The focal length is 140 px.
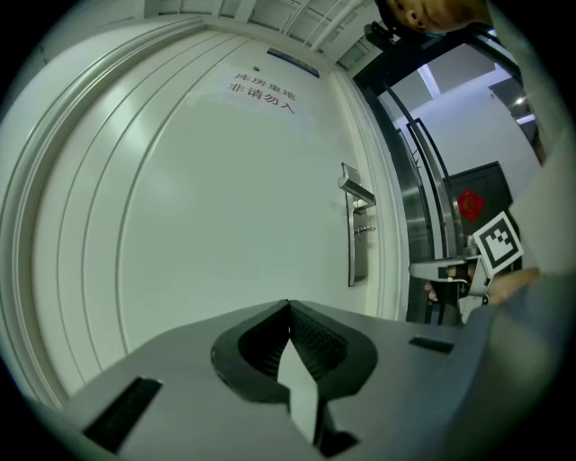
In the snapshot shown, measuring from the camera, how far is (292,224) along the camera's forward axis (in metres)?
0.252

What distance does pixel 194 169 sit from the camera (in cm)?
18.5

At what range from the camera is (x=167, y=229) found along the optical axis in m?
0.157

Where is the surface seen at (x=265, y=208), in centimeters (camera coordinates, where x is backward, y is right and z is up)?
(-23.3, -4.1, 4.0)

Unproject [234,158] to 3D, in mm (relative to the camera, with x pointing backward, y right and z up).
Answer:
(-219, -99, 131)

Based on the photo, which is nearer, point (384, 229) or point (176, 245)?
point (176, 245)

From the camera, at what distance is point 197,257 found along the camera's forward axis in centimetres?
17.1

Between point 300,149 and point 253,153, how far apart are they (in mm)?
120

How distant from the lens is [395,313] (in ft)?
1.008

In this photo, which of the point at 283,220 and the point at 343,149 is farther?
the point at 343,149

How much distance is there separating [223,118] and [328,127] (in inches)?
12.73

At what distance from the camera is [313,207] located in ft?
0.924

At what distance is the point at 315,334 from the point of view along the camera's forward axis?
7.0 centimetres

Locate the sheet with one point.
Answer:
[261, 90]

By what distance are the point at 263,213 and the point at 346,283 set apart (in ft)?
0.786

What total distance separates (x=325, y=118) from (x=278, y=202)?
387 mm

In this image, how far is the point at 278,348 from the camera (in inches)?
3.27

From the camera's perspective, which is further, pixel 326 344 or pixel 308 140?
pixel 308 140
